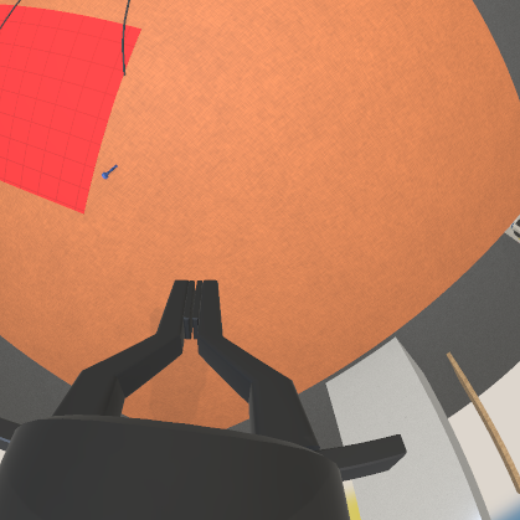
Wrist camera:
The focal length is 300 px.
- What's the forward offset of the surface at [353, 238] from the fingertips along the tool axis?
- 29.2 cm
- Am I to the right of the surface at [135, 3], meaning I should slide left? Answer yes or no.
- yes
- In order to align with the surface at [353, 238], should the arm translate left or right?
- right
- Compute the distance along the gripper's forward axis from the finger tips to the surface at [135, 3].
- 28.7 cm
